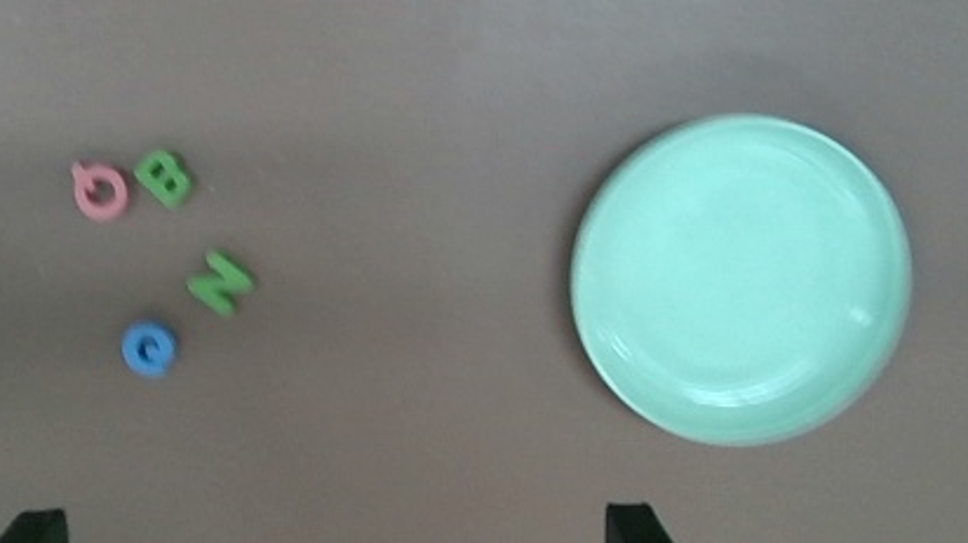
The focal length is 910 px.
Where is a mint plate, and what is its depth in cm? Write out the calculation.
Position in the image: (743, 280)
Opposite edges: (569, 280), (910, 280)
Apparent span = 910 - 569 = 341 px
True span ≈ 20.3 cm
Distance = focal length * true span / apparent span = 910 * 20.3 / 341 = 54.2 cm
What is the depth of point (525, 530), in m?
0.586
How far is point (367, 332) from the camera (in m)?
0.570
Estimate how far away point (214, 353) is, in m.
0.573
